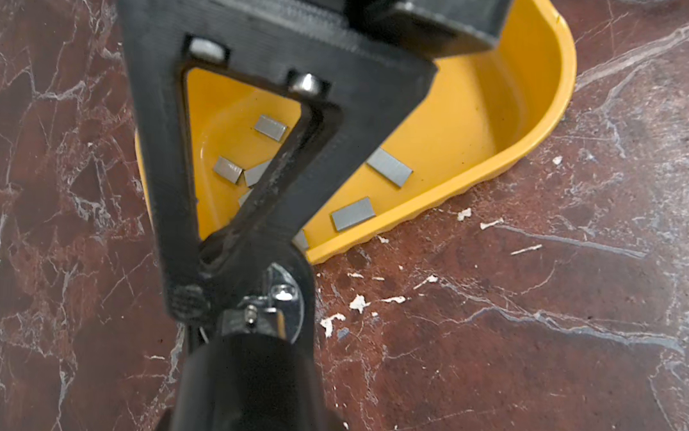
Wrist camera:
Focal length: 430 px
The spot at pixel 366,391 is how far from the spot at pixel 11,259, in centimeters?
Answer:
37.2 cm
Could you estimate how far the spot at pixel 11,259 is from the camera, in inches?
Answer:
15.2 in
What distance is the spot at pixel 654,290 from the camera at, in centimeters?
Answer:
24.9 cm
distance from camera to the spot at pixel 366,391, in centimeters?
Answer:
27.4 cm
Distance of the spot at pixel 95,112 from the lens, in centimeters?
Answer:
38.9 cm
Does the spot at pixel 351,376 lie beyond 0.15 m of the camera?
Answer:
yes
